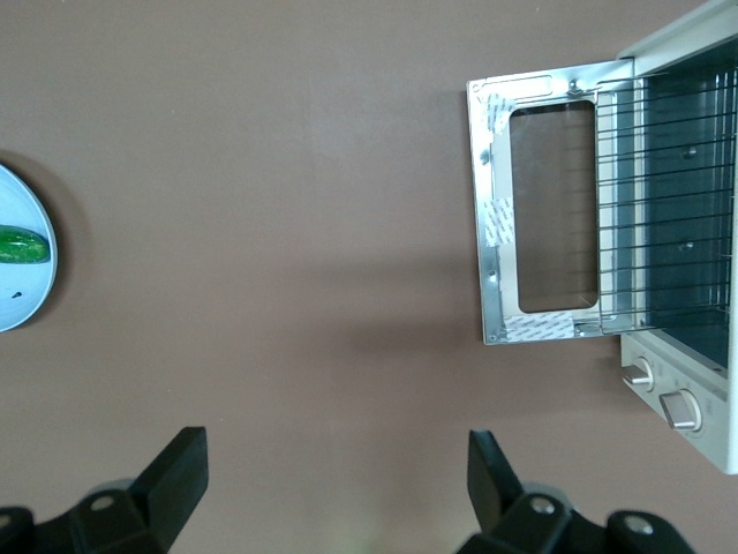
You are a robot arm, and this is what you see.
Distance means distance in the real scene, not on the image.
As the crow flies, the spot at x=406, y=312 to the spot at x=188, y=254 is 10.9 in.
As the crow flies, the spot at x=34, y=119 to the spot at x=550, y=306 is 25.6 in.
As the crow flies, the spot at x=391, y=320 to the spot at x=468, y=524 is 12.4 in.
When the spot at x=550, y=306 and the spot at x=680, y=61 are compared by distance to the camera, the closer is the spot at x=680, y=61.
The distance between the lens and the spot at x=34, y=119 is 20.2 in.
